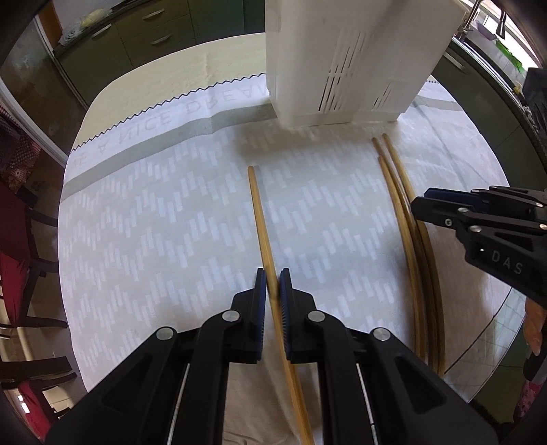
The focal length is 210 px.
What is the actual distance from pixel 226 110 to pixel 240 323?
17.6 cm

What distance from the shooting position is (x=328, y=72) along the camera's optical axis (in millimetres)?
108

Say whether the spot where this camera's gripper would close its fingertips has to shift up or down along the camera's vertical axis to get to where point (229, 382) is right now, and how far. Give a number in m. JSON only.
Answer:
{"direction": "down", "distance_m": 0.068}

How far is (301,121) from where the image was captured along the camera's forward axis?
0.513ft

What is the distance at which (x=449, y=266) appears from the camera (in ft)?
0.433

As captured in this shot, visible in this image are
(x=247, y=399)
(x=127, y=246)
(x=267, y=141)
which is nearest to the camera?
(x=247, y=399)

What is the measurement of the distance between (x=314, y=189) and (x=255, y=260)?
65 millimetres

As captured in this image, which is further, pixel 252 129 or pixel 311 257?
pixel 252 129

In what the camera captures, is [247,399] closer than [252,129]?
Yes

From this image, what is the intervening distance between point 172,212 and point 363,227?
13.8 cm

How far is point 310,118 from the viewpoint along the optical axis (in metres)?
0.155

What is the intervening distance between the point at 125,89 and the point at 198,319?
0.999 ft

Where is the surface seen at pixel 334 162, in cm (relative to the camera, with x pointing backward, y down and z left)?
(-15.6, -4.9, -4.9)

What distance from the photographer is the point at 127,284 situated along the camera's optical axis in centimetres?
12.4

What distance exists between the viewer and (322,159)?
156 millimetres

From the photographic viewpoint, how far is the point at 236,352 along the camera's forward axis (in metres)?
0.066

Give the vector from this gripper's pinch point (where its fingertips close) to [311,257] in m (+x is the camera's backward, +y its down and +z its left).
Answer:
(-0.003, -0.013, -0.026)

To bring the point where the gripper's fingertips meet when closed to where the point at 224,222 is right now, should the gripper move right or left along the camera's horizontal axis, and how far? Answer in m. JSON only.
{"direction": "left", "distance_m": 0.031}

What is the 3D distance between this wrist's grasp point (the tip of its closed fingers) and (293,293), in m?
0.035

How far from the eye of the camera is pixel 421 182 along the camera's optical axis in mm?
155

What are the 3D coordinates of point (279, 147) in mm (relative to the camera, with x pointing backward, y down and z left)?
(-159, -61, -6)

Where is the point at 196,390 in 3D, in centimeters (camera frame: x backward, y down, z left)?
(-4.3, 4.7, 2.1)

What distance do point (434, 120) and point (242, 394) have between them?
1.138 feet

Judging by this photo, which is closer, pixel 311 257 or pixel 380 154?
pixel 311 257

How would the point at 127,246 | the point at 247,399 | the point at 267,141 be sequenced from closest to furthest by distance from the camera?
the point at 247,399 < the point at 127,246 < the point at 267,141

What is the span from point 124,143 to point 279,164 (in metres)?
0.157

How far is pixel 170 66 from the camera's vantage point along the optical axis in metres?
0.207
